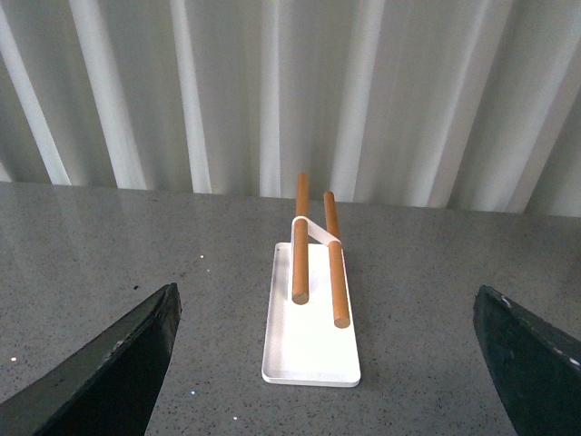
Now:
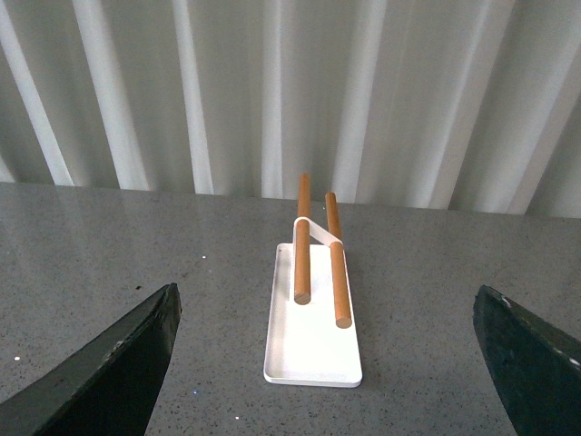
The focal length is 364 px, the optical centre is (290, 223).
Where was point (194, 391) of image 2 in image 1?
[192, 392]
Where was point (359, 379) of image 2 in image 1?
[357, 378]
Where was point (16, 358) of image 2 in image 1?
[13, 358]
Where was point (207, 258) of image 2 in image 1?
[205, 257]
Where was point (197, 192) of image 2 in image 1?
[195, 191]
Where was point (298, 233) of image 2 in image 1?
[296, 233]
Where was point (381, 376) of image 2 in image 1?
[380, 376]
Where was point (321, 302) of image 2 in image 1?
[320, 302]
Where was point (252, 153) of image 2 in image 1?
[250, 153]
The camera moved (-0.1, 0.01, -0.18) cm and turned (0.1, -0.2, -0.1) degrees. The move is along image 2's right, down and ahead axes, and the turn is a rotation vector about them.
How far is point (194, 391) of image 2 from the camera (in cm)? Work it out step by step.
In image 1: (192, 392)
Lens distortion: small
With the camera's turn undone = (192, 392) rotated by (-0.1, 0.2, 0.1) degrees = (193, 392)
Shift in x = 193 - 194 = -1 px, too small to triangulate
Depth by eye: about 37.7 cm
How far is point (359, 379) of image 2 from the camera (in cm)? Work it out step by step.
In image 1: (357, 378)
Lens distortion: small
With the camera's turn undone = (357, 378) rotated by (-0.1, 0.2, 0.1) degrees = (358, 379)
Shift in x = 358 - 359 = -1 px, too small to triangulate
Depth by eye: about 39.7 cm
